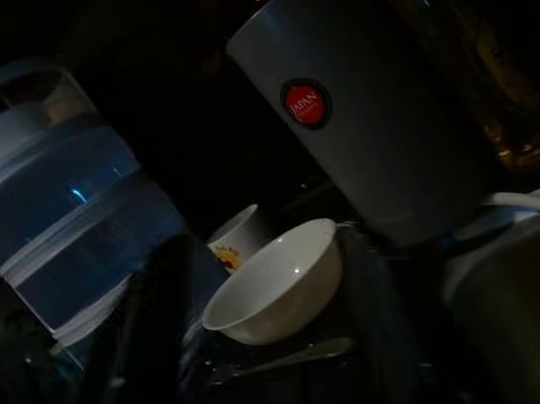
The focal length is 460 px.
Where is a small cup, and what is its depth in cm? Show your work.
Position in the image: (238, 239)
Edge pixels: (216, 258), (263, 218)
Span in pixels = √((263 − 216)² + (258 − 218)²) = 62 px
Actual span ≈ 8.1 cm
Distance = focal length × actual span / span in pixels = 460 × 8.1 / 62 = 60.1 cm
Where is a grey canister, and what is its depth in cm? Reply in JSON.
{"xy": [364, 122], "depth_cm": 38.9}
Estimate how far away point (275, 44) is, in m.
0.392
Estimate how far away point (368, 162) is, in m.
0.401
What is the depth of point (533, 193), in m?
0.382
